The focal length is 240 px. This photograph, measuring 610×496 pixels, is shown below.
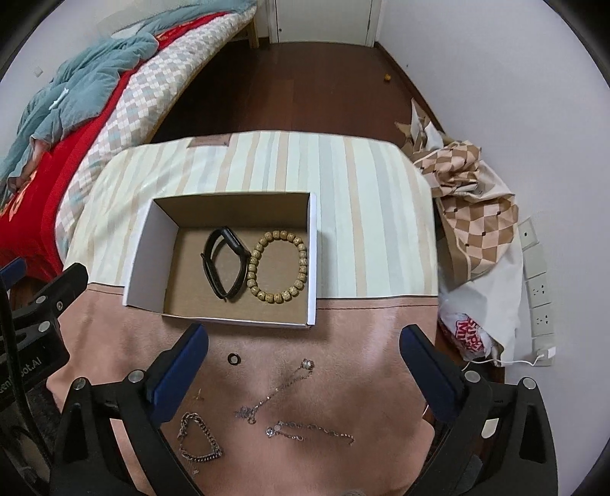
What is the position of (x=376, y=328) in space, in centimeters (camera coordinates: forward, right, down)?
(24.0, 7.9, 7.5)

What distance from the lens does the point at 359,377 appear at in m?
0.222

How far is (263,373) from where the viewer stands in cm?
22.4

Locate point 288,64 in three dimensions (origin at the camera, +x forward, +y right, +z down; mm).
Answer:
(1220, -103, -1354)

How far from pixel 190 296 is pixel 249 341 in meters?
0.088

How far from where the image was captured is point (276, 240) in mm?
270

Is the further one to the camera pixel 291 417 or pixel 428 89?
pixel 428 89

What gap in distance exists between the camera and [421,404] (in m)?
0.210

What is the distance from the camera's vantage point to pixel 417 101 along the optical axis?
1.051 meters

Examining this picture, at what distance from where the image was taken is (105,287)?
0.248 metres

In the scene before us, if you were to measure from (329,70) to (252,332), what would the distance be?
1.663m

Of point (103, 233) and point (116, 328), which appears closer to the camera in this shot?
point (116, 328)

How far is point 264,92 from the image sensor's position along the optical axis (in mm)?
1080

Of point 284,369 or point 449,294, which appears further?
point 449,294

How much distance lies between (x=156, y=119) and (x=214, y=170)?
37.1 centimetres

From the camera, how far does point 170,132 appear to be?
971mm

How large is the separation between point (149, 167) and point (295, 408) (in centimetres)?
41.8

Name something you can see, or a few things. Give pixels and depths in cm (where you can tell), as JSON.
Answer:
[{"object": "chain bracelet", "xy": [198, 438]}, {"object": "black wristband", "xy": [225, 263], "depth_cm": 26.3}, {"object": "open cardboard box", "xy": [138, 263], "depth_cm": 19.7}, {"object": "wooden bead bracelet", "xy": [277, 266]}, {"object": "small black ring", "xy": [233, 359]}, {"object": "cloth-covered table", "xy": [362, 214], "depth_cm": 28.5}]
